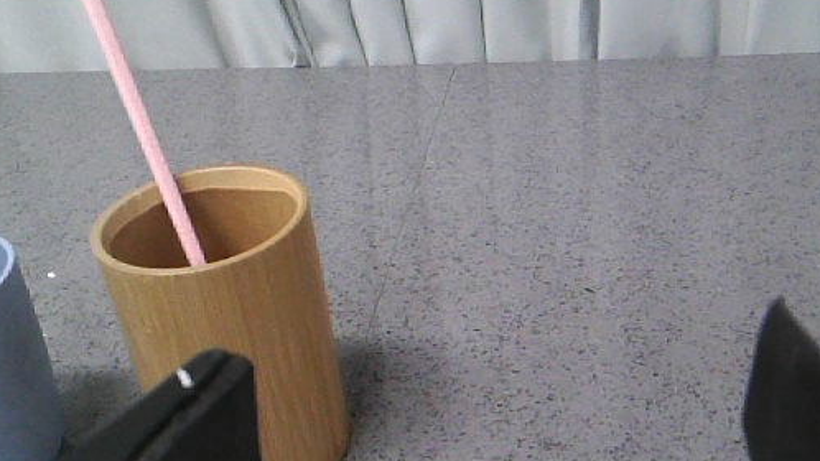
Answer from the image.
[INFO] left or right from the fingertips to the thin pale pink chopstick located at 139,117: left
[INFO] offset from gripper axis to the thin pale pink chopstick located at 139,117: 14.8cm left / 2.5cm down
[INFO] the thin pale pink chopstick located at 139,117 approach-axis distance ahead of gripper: 23.2cm
